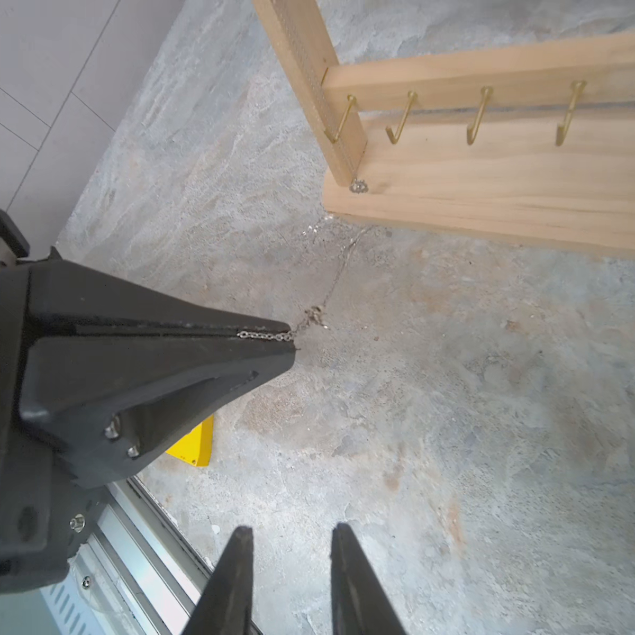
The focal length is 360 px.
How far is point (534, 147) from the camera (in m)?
0.25
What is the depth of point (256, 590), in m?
0.27
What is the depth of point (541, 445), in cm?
21.5
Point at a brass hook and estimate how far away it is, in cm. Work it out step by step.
Location: (579, 84)
Edge pixels: (555, 143), (580, 80)
Apparent size = √((580 − 555)² + (143 − 80)²) = 68 px
True size ≈ 3.1 cm
Depth = focal length × true size / apparent size = 360 × 3.1 / 68 = 16.4 cm
